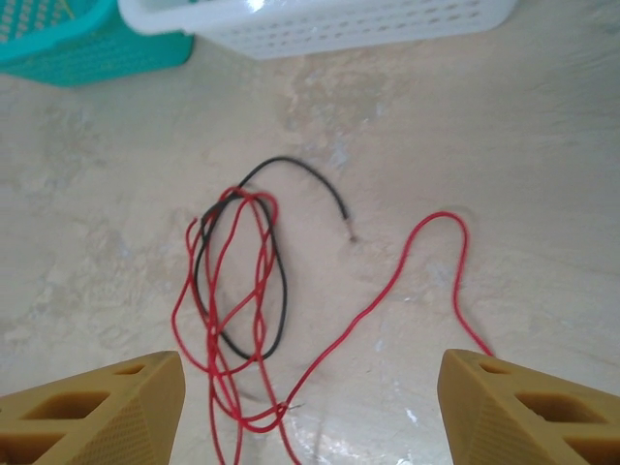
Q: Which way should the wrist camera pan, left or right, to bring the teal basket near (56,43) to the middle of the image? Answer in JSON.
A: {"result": "left"}
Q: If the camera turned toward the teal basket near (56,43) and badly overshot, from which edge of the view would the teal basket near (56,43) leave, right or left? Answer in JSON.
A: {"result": "right"}
